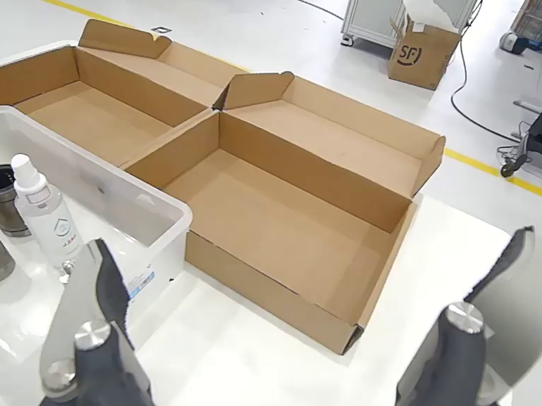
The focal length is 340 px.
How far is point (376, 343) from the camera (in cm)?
37.7
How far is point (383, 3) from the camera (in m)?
2.39
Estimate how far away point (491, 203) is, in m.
1.59
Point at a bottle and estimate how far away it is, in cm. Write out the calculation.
Pixel: (41, 204)
Edge pixels: (25, 220), (62, 198)
Size in pixels = √((62 - 25)² + (220 - 198)²) = 43 px
Real size ≈ 3.9 cm
Depth = focal length · real size / size in pixels = 340 · 3.9 / 43 = 30.8 cm
